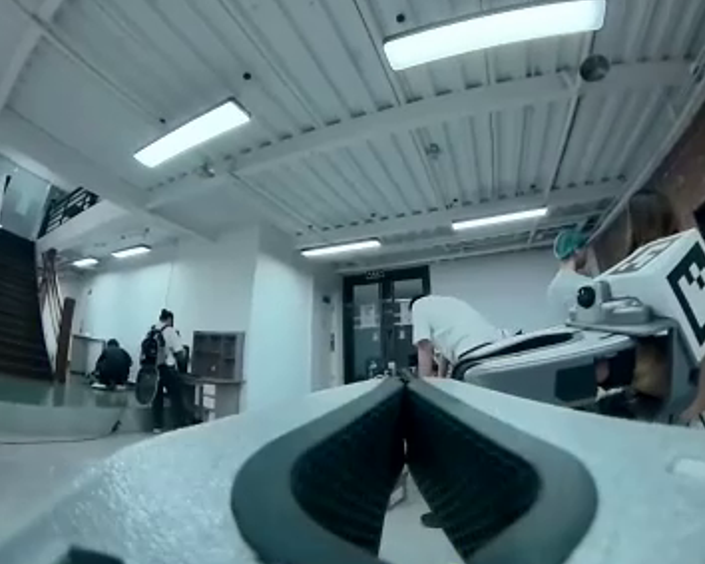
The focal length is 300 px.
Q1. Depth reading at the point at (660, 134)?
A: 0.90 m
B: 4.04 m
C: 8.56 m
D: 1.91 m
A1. D

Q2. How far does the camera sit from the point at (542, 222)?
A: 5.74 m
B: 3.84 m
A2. B

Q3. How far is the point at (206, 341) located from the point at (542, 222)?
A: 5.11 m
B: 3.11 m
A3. A

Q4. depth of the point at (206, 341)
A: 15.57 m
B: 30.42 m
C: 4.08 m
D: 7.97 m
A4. C

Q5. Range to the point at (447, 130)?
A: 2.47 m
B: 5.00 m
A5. A

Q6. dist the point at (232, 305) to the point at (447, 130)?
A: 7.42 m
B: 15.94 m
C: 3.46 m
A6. C

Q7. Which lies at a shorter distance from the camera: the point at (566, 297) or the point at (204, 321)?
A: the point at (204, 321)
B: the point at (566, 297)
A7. B

